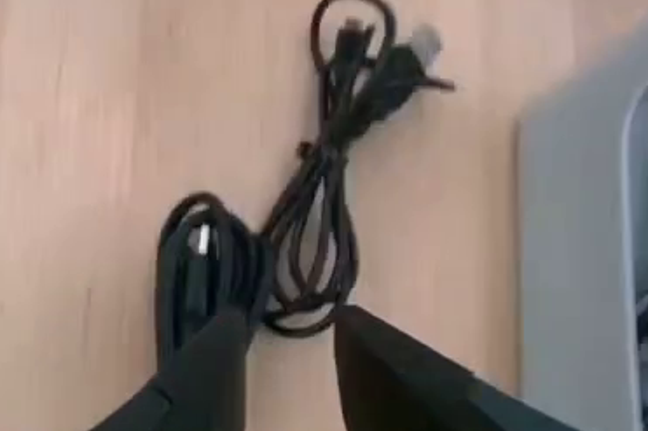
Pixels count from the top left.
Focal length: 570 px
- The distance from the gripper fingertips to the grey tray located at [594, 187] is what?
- 13.3 cm
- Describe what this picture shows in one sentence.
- Two bundled black cables lie on a light wooden surface in front of dark gripper fingers, with part of a grey container at the right edge.
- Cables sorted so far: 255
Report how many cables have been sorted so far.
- So far, 255 cables have been sorted.
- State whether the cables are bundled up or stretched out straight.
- Bundled up
